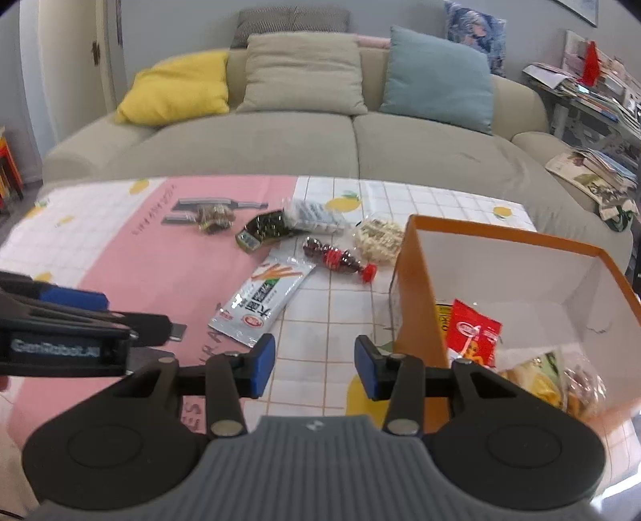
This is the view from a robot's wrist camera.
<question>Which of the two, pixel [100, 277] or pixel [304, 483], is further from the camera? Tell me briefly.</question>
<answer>Between pixel [304, 483] and pixel [100, 277], the one that lies farther from the camera is pixel [100, 277].</answer>
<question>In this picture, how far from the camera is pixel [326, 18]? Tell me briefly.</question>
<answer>The distance from the camera to pixel [326, 18] is 947 millimetres.</answer>
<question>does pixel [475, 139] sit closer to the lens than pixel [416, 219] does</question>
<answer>nope</answer>
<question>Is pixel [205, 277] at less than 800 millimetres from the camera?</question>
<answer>yep</answer>
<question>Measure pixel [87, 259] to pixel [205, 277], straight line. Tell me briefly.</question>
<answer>Pixel [87, 259] and pixel [205, 277] are 232 millimetres apart.</answer>
